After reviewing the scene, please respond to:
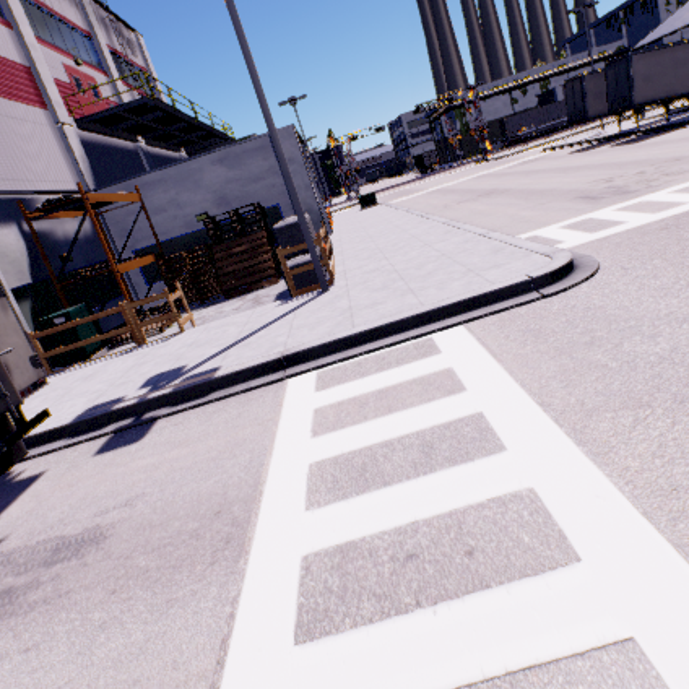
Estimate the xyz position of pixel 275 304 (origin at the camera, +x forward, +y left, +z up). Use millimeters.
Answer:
(13380, 1758, 1046)

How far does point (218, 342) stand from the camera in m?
11.3

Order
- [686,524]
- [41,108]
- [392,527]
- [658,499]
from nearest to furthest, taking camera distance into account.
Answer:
1. [686,524]
2. [658,499]
3. [392,527]
4. [41,108]

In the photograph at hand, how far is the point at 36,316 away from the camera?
48.9ft

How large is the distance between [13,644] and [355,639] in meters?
2.94

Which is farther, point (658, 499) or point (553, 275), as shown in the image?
point (553, 275)

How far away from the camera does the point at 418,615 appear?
3259 millimetres

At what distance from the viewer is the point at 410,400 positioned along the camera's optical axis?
615 cm

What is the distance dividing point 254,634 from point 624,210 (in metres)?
12.5

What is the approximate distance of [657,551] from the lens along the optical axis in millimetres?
3110

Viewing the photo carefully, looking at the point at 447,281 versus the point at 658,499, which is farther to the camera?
the point at 447,281

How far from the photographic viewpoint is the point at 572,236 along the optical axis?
1139cm

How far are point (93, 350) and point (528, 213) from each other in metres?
13.6

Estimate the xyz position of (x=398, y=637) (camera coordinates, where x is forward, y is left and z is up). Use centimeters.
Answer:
(315, -33, -174)

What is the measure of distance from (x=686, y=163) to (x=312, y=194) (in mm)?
12608

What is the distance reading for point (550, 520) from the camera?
11.9 ft

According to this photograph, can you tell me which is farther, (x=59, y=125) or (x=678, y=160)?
(x=59, y=125)

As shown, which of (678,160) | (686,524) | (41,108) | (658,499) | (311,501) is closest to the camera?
(686,524)

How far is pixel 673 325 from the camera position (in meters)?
5.78

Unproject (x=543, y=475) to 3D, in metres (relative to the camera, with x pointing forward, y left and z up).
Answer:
(4.10, -1.58, -1.03)

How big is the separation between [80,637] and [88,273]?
13946mm

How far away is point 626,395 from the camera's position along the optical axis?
4774 millimetres

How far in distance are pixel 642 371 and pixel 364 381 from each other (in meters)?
3.41
